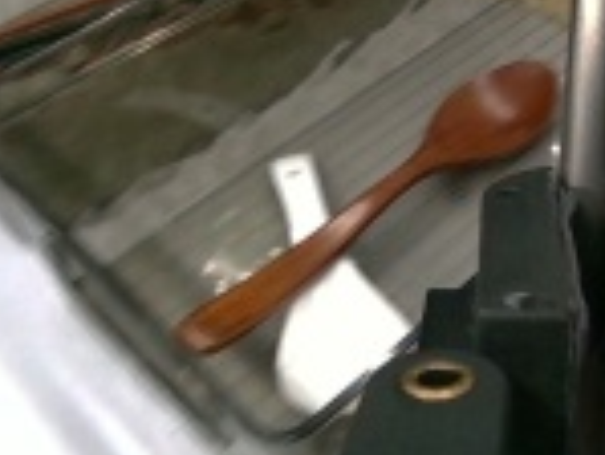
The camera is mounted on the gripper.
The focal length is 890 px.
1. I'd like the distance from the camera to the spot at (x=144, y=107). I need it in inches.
Around 13.6 in
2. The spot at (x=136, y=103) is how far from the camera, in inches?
Around 13.5 in
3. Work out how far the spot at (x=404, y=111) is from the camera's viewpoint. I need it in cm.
Around 37.7 cm
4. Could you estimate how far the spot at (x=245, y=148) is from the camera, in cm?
Around 37.1 cm
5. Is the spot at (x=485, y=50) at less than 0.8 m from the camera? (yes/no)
Yes
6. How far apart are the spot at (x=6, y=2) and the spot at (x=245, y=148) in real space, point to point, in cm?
Around 16.9 cm
